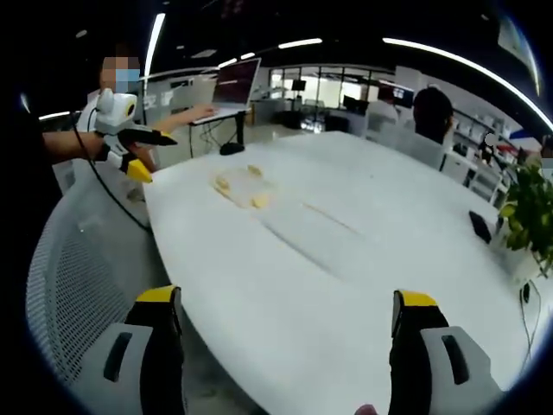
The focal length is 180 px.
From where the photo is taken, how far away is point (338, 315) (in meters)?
0.195

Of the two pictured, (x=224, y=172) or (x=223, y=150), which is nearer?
(x=224, y=172)

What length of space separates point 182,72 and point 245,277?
667.1 cm

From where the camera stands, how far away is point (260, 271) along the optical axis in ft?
0.808

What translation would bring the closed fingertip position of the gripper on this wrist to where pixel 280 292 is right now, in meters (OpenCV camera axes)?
(-0.016, 0.051, 0.093)

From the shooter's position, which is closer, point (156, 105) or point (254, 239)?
point (254, 239)

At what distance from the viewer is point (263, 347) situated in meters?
0.159

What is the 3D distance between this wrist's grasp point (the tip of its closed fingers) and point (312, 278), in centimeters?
12.3

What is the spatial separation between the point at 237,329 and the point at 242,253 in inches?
4.73

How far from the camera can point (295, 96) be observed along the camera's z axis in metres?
4.822

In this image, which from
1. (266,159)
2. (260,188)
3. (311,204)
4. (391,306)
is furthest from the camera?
(266,159)

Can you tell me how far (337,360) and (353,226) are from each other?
0.806ft

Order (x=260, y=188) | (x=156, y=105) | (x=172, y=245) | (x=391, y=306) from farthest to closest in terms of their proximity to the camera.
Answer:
(x=156, y=105)
(x=260, y=188)
(x=172, y=245)
(x=391, y=306)

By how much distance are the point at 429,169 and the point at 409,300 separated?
1.005 meters

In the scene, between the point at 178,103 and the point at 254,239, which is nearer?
the point at 254,239

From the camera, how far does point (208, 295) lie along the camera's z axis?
0.682ft

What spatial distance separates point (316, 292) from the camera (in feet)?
0.730

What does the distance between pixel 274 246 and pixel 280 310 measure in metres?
0.108

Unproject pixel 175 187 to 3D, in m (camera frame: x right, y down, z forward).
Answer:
(-0.290, -0.063, 0.428)

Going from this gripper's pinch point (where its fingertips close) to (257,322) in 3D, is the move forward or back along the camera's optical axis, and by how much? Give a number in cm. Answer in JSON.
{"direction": "forward", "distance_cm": 5.7}

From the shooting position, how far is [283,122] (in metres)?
4.870

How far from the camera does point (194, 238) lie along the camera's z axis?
28.8cm

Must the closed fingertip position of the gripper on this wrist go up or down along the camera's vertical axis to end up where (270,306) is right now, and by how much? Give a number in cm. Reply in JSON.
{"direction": "down", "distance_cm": 6.3}

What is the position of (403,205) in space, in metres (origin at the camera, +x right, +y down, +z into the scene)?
(0.317, -0.014, 0.411)

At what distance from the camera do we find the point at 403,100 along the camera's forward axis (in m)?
2.335

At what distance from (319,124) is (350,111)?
38.35 inches

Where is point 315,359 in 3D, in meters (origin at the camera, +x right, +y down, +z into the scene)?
(0.035, 0.163, 0.149)
